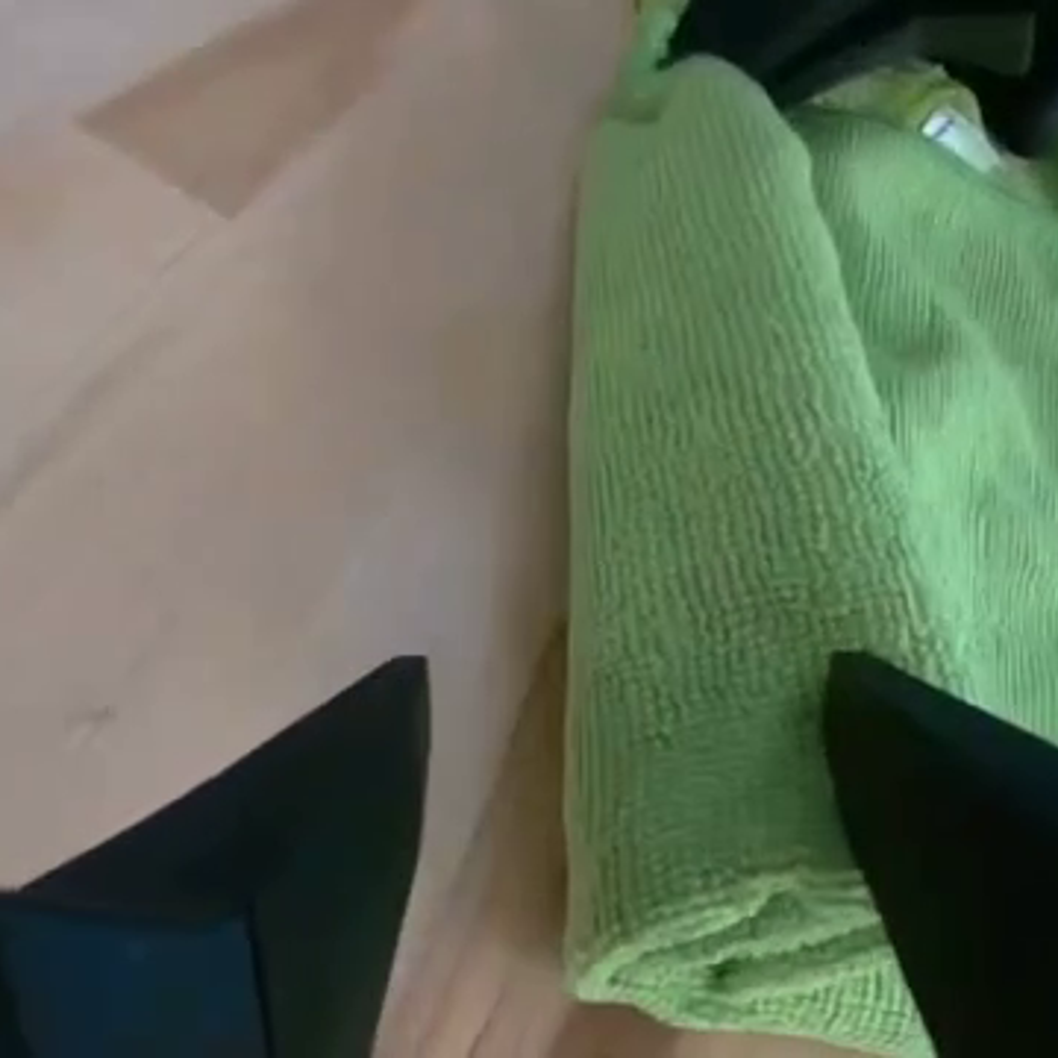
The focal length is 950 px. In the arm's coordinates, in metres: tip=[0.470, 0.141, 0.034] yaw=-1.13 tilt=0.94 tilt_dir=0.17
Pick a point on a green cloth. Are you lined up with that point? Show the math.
Green cloth: at (730, 571)
Where the gripper would land if lowered vertically: (580, 730)
Error right in the picture ≈ 0.016 m
Error up in the picture ≈ 0.020 m
Picture right, in the arm's axes = (cos(yaw), sin(yaw)) = (cos(-1.13), sin(-1.13)) = (0.427, -0.904)
Picture up, in the arm's axes = (-sin(yaw), cos(yaw)) = (0.904, 0.427)
Move = error right × picture right + error up × picture up = 0.016 × (0.427, -0.904) + 0.020 × (0.904, 0.427) = (0.025, -0.006) m
New position = tip + move = (0.470, 0.141) + (0.025, -0.006) = (0.495, 0.135) m
Distance to move = √(0.025² + (-0.006)²) = 0.026 m
Lined up (within 0.02 m)? 0.026 ≥ 0.02, so no
